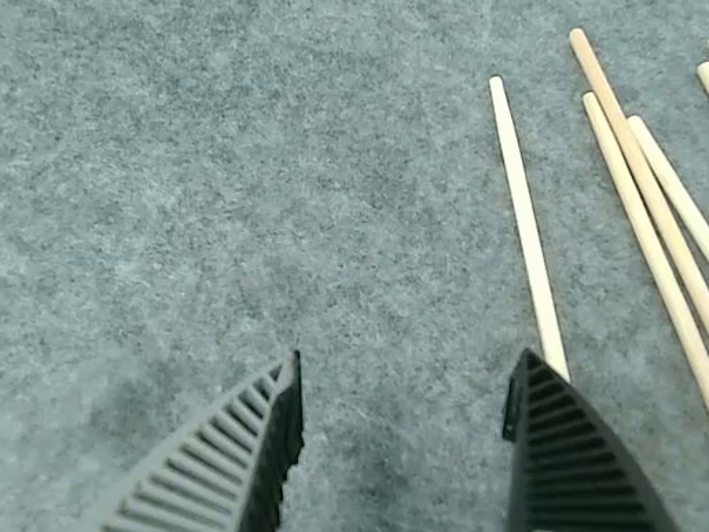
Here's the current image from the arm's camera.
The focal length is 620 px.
[request] Is the camera closer to the spot at pixel (80, 381) than to the spot at pixel (480, 11)? Reply YES or NO.
[reply] YES.
[request] Quick check: how far is the spot at pixel (434, 66) from the spot at pixel (480, 11), in inches?
[reply] About 1.3 inches.
[request] Estimate, in the real 3D scene, the distance from the spot at pixel (444, 389) to the spot at pixel (271, 289). [inches]
[reply] About 2.1 inches.
[request] how far is the spot at pixel (679, 455) from the spot at pixel (385, 425) in real life
[inches]
[reply] About 3.1 inches.
[request] nearer the camera? the spot at pixel (434, 66) or the spot at pixel (271, 289)
[reply] The spot at pixel (271, 289).
[request] how far away is the spot at pixel (444, 389) from the camera in this shot
[inches]
[reply] About 6.5 inches.
[request] Looking at this photo, what's the depth of the spot at pixel (385, 425), in inches?
[reply] About 6.2 inches.
